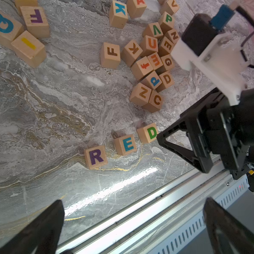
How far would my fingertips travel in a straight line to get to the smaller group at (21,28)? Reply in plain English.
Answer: It measures 26.4 cm.
